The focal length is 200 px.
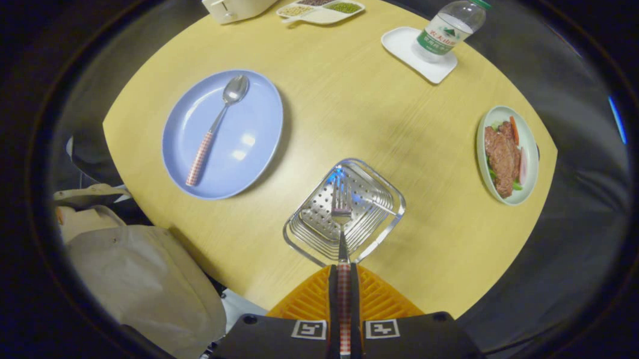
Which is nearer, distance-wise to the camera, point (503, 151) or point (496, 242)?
point (503, 151)

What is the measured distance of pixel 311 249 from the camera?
0.890 feet

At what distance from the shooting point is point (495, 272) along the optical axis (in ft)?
0.804

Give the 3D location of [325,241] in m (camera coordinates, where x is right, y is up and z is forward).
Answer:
(0.007, -0.098, 0.261)

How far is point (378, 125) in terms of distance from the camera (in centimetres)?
26.2

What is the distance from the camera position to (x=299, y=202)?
271 millimetres

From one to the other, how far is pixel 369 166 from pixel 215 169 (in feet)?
0.738

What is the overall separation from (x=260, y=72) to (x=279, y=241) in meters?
0.308

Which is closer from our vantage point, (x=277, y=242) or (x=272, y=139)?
(x=272, y=139)

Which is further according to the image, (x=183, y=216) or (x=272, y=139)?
(x=183, y=216)

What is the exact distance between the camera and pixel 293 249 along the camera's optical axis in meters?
0.272

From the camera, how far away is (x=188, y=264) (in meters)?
0.242

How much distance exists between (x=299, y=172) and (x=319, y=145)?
2.01 inches

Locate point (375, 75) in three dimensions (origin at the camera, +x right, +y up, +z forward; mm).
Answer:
(80, 189, 259)

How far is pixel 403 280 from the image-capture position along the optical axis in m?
0.265

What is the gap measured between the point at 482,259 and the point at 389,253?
0.211 metres

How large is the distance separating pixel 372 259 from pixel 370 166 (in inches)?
6.31

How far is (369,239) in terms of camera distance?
267mm

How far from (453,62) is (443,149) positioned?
21.3cm

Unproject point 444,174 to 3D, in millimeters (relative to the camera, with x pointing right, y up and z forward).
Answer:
(188, 11, 256)

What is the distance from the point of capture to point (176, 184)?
244 mm
